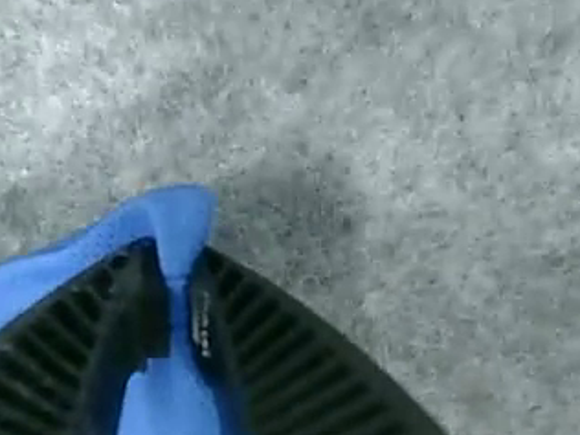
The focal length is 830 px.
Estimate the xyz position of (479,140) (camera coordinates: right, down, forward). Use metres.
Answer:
(0.032, -0.013, 0.144)

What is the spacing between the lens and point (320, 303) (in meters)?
0.156

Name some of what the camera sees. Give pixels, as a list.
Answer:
- blue shirt (169,224)

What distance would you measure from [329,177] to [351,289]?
2.2 centimetres

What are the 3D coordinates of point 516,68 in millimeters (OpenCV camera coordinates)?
(37, -25, 140)

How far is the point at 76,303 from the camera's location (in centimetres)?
11.5

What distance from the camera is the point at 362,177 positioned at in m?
0.146

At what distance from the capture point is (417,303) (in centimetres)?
15.6

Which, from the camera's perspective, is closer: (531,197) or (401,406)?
(401,406)

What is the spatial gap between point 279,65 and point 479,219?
0.045m

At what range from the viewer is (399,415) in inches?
3.84

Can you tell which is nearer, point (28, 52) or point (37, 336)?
point (37, 336)

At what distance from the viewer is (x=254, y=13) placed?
135 millimetres

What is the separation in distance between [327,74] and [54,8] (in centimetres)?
4.7

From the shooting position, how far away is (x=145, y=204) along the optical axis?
0.458 ft

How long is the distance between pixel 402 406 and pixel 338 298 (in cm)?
5.7

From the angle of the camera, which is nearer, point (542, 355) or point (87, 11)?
point (87, 11)

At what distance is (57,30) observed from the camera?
0.136 m
